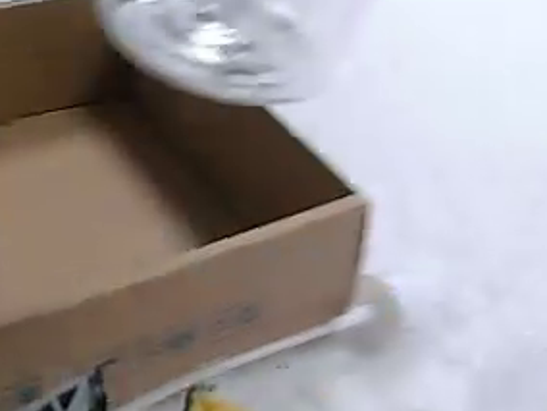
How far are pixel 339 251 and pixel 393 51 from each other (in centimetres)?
18.6

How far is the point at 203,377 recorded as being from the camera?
0.25 meters

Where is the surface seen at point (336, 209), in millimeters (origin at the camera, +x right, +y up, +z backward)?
(17, -1, -243)

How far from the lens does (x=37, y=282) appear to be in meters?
0.27

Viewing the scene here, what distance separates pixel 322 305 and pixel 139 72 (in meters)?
0.14

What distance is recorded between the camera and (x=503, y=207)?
1.063 feet

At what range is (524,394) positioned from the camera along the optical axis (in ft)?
0.84

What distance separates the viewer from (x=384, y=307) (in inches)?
10.92

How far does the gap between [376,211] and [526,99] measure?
0.370ft

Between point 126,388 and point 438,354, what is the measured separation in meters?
0.09

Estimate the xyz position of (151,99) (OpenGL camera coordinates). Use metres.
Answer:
(-0.050, 0.043, -0.353)

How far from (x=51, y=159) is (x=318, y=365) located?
0.14 meters

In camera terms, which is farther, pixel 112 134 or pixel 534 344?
pixel 112 134

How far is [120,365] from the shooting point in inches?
8.88

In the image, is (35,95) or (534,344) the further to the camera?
(35,95)

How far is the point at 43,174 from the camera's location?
0.31 m

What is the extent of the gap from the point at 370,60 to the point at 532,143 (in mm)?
84

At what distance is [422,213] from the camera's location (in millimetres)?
317

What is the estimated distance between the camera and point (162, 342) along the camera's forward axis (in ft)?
0.75

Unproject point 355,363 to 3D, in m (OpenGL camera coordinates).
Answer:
(0.023, -0.046, -0.257)
